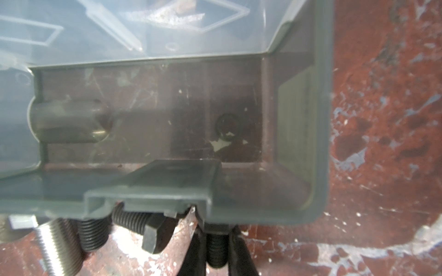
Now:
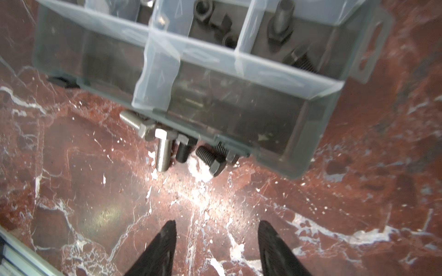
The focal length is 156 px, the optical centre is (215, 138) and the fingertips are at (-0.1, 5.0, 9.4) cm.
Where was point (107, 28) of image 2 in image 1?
out of view
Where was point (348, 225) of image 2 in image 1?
[402, 227]
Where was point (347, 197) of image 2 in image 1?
[383, 183]
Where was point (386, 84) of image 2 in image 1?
out of view
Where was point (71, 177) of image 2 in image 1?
out of view
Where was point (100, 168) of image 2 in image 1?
out of view
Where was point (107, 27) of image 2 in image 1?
out of view
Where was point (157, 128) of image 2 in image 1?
[10, 215]
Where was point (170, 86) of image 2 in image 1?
[25, 121]
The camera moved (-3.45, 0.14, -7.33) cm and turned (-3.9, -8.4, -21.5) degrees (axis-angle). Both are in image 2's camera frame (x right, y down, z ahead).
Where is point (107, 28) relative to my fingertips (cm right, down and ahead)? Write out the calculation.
Same point in image 1: out of view, so can't triangulate
Depth ≈ 16.4 cm
Right of the camera ≈ -11.3 cm
Down from the camera ≈ -11.0 cm
From the fingertips = (right, down, depth) − fingertips = (-11.3, -11.0, 16.4) − (-0.1, 5.0, 9.4) = (-11.2, -16.0, 7.0) cm
Between the fingers? no
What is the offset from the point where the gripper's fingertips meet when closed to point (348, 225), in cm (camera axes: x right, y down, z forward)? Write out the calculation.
Same point in image 1: (402, 227)
Lens distortion: small
Corrected for the turn = (402, 227) rotated by (3.9, 8.4, 21.5) degrees = (401, 303)
Shift in y = 303 − 225 = 78 px
Pixels from centre = 303 − 138 = 165 px
Depth = (focal length × move down − pixels from centre × move ahead) ÷ shift = (156 × 0.14 − 165 × (-7.33)) ÷ 78 = (21.84 − (-1209.45)) ÷ 78 = 1231.29 ÷ 78 = 15.8 cm
Right of the camera ≈ 13.6 cm
Down from the camera ≈ 8.3 cm
From the fingertips = (right, down, depth) − fingertips = (13.6, 8.3, 15.8) − (-0.1, 5.0, 9.4) = (13.7, 3.3, 6.4) cm
Between the fingers? no
